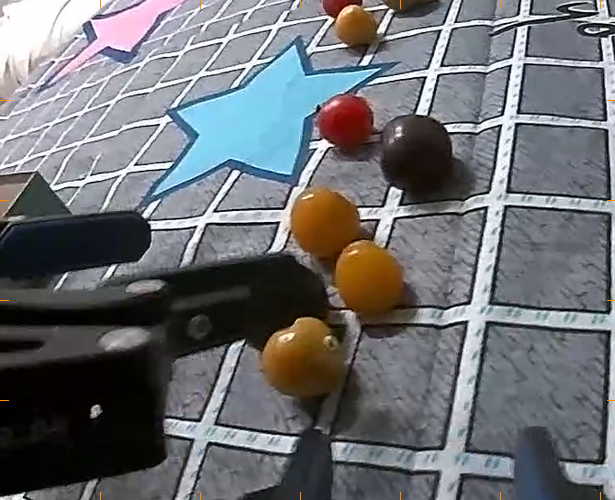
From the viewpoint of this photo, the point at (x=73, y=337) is 3 inches away.
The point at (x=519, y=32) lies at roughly 9 inches from the camera.
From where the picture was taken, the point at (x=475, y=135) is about 8 inches away.
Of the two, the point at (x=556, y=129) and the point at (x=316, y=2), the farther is the point at (x=316, y=2).
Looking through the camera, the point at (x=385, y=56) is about 10 inches away.
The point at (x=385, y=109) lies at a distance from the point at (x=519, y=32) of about 3 inches.
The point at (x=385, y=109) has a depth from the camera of 9 inches.
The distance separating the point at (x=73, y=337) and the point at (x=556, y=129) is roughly 7 inches.
